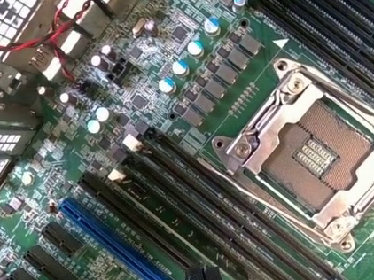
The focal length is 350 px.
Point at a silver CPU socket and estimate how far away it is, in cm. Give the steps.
Position in the image: (319, 153)
Opposite edges: (279, 203), (353, 97)
Span in the image = sqrt((353 - 279)**2 + (203 - 97)**2) = 129 px
True span ~ 7.1 cm
Distance = focal length * true span / span in the image = 350 * 7.1 / 129 = 19.3 cm
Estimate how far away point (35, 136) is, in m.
0.221
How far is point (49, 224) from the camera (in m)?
0.216
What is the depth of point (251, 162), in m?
0.195
